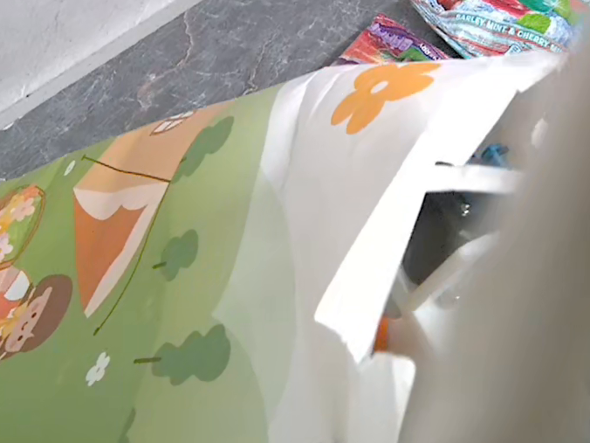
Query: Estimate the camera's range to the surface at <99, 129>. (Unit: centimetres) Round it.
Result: Somewhere near 45 centimetres.
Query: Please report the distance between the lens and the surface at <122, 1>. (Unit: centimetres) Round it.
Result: It's roughly 50 centimetres from the lens.
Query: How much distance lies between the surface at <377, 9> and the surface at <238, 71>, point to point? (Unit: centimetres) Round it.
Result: They're about 13 centimetres apart.
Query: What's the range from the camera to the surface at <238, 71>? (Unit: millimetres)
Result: I'd say 463 millimetres.
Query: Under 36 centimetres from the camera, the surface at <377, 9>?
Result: No
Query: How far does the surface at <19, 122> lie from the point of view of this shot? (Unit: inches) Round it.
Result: Around 18 inches.
